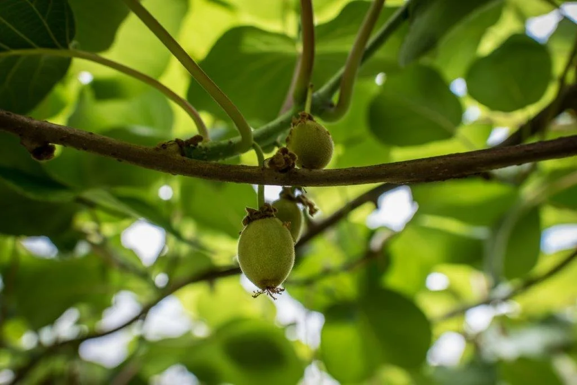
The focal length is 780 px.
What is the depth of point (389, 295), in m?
0.521
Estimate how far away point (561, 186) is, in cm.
48.8
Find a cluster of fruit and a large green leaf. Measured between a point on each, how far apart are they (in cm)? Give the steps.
Cluster of fruit: at (283, 213), depth ≈ 31.7 cm
Large green leaf: at (279, 63), depth ≈ 43.4 cm
Offset in the image plane ≈ 8.0 cm
Depth offset = 43.4 - 31.7 = 11.7 cm
Straight-line distance = √(offset in the image plane² + depth offset²) = √(8.0² + 11.7²) = 14.2 cm
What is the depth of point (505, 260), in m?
0.511
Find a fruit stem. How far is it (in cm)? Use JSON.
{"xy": [261, 165], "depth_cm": 28.8}
